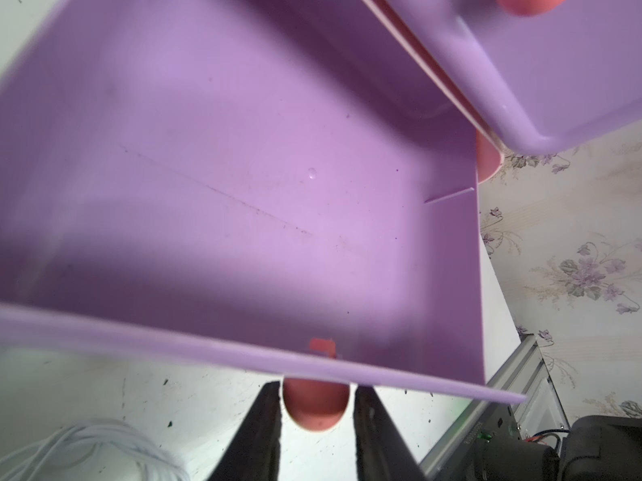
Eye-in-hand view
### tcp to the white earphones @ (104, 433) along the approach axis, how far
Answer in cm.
1.4

